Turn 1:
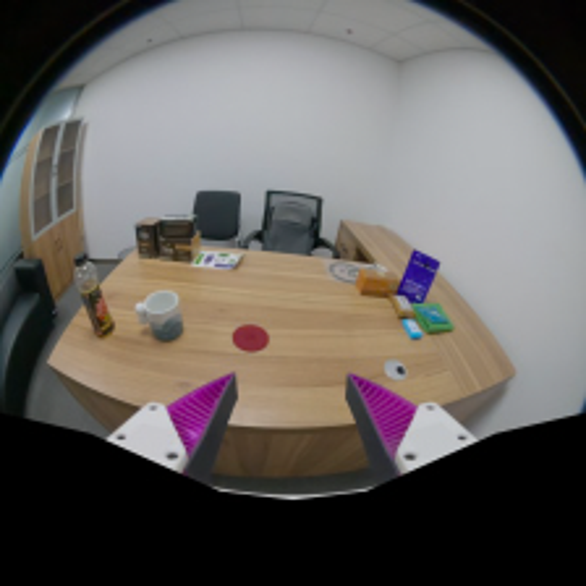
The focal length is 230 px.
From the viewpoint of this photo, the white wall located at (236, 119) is 1.41 metres away.
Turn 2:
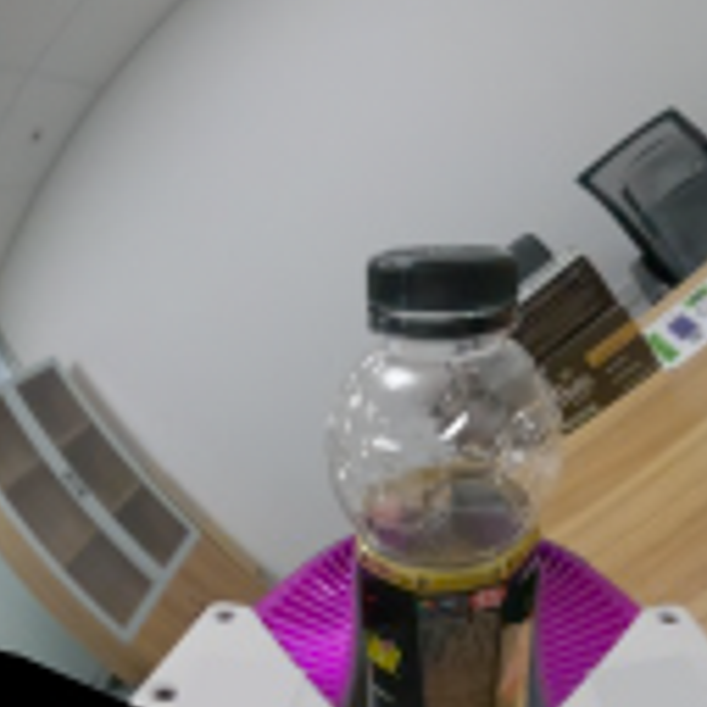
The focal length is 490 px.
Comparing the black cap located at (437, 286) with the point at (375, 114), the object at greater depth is the point at (375, 114).
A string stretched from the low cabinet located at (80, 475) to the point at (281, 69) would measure 1.83 metres.
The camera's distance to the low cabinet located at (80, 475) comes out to 1.83 metres.
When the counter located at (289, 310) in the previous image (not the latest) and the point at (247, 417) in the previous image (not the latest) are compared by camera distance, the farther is the counter located at (289, 310) in the previous image (not the latest).
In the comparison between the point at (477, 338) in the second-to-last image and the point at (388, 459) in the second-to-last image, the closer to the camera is the point at (388, 459) in the second-to-last image.
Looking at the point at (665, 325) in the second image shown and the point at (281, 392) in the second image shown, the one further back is the point at (281, 392) in the second image shown.
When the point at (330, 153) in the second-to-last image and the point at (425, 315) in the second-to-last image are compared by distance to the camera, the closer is the point at (425, 315) in the second-to-last image.
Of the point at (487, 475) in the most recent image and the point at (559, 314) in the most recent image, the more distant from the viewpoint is the point at (559, 314) in the most recent image.
